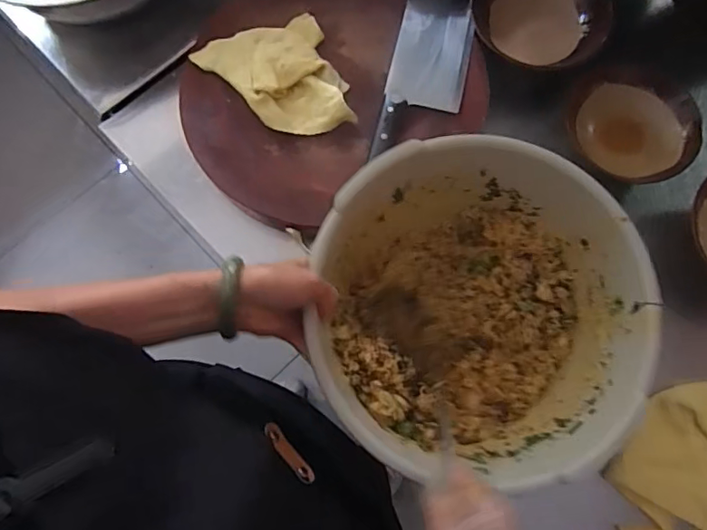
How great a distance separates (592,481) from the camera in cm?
56.0

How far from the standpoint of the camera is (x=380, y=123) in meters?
0.640

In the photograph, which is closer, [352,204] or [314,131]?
[352,204]

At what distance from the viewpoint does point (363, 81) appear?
68.1 cm

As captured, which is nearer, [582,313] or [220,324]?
[220,324]

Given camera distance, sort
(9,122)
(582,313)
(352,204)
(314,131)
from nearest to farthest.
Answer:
(352,204) → (582,313) → (314,131) → (9,122)

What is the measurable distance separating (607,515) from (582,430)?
16.5 centimetres

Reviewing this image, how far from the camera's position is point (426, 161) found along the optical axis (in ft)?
1.639

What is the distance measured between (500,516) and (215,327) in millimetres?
252

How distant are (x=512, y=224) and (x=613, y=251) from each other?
0.116 metres

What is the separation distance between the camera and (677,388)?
1.758 feet

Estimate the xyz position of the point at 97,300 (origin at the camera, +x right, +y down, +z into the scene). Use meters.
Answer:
(-0.187, 0.026, 0.400)

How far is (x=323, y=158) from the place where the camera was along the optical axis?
0.648m

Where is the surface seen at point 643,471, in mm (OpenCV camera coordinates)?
(309, 220, 525)

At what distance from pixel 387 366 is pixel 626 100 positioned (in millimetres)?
474

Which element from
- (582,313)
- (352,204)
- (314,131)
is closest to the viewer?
(352,204)

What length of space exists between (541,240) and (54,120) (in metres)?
1.936

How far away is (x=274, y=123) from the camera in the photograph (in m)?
0.663

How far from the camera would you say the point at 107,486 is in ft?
0.714

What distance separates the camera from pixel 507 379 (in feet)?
1.800

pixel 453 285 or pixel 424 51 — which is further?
pixel 424 51

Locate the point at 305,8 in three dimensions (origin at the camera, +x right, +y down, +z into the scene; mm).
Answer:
(-67, -364, 734)

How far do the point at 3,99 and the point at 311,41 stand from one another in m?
1.772
